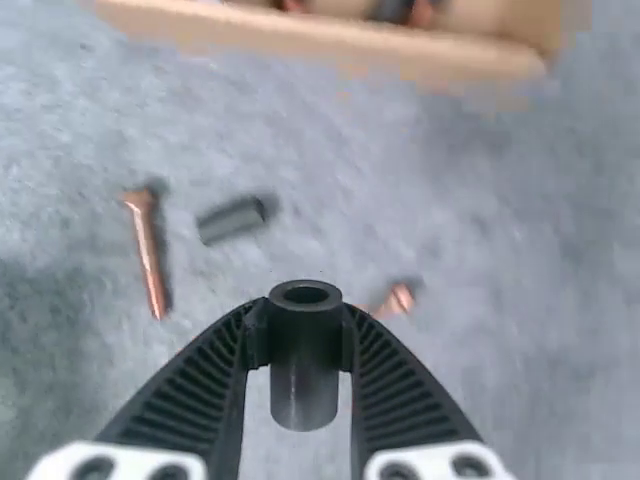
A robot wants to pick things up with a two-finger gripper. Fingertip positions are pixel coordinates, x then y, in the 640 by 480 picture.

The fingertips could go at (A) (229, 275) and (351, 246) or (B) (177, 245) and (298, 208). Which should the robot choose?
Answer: B

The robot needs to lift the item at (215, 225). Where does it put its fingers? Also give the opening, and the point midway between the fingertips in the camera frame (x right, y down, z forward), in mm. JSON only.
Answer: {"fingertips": [[221, 188], [248, 252]], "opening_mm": 38, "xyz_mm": [-52, -11, 248]}

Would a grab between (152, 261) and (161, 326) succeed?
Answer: No

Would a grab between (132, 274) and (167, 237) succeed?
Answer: No

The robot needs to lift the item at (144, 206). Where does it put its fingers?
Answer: [[124, 260], [175, 252]]

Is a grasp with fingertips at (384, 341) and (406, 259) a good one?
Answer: Yes

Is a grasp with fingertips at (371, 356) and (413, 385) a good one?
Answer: No

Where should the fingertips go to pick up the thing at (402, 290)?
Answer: [[368, 283], [417, 317]]

